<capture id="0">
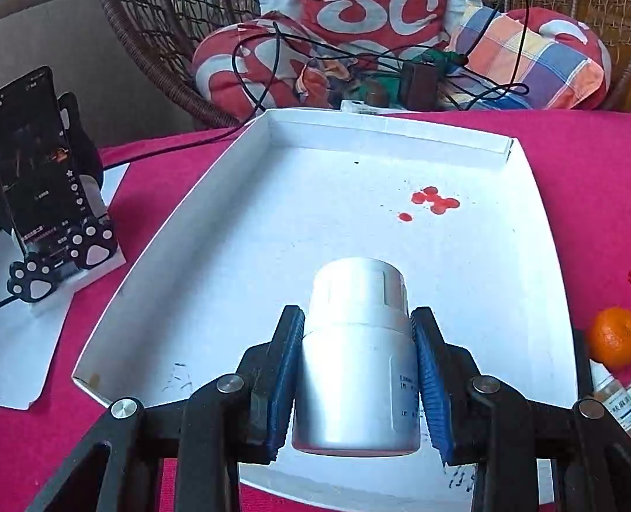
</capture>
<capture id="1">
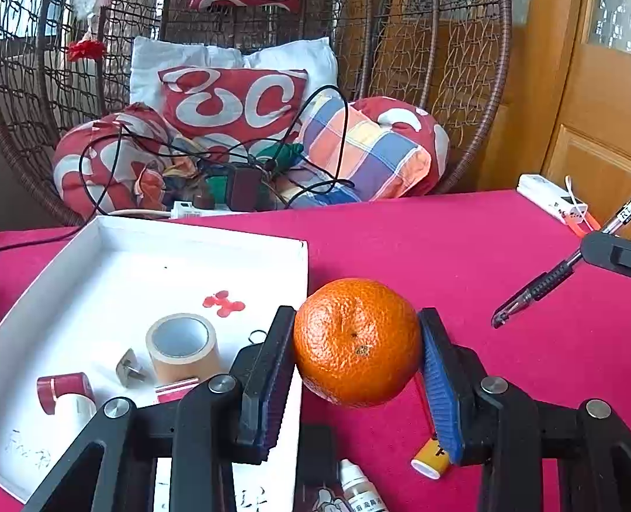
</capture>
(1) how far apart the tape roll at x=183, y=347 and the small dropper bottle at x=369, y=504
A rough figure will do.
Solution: 161 mm
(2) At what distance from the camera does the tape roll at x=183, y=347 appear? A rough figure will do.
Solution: 239 mm
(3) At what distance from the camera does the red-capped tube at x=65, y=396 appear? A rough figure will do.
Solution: 185 mm
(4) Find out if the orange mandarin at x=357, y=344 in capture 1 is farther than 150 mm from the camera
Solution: No
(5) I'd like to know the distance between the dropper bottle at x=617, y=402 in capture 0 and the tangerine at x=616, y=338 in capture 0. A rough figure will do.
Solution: 40 mm
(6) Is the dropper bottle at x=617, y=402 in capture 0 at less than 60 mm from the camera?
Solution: No
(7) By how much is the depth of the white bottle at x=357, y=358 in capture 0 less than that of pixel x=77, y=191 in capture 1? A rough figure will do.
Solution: 314 mm
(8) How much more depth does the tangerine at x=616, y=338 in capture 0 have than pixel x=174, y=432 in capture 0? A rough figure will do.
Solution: 84 mm
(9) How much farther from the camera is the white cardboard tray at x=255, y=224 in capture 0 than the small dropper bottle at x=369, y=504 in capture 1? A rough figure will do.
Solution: 104 mm
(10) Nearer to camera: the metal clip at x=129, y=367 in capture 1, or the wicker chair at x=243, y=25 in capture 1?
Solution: The metal clip
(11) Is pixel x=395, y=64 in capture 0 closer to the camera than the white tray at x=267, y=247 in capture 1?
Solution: No
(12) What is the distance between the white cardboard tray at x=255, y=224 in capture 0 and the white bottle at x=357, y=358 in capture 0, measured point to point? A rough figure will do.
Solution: 204 mm
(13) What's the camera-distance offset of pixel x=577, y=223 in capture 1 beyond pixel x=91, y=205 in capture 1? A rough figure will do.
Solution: 117 mm
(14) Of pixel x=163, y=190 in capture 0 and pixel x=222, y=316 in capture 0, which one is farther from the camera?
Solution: Pixel x=163, y=190 in capture 0
